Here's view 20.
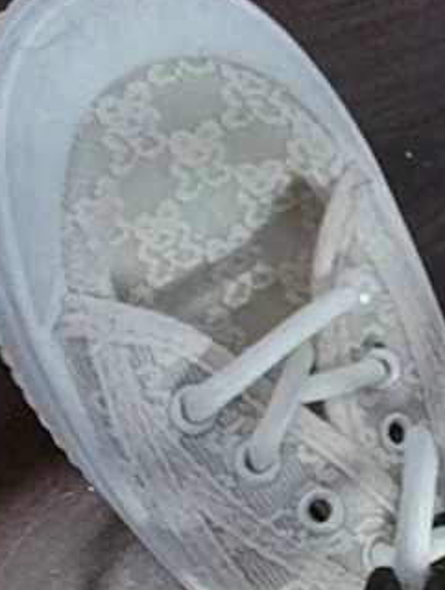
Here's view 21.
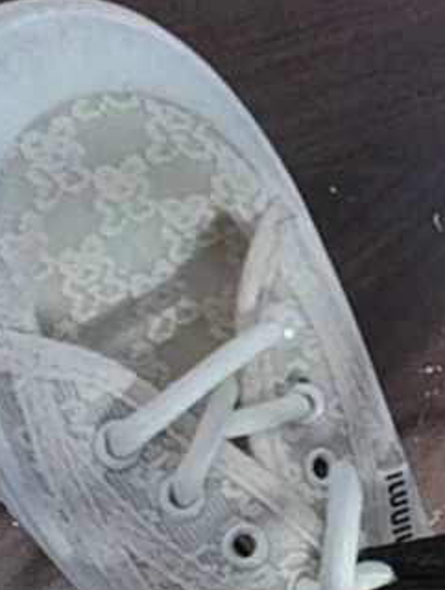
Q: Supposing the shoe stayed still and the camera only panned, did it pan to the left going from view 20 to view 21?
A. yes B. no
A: B
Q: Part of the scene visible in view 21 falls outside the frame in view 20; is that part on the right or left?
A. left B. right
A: B
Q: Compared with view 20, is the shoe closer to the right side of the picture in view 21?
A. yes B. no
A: B
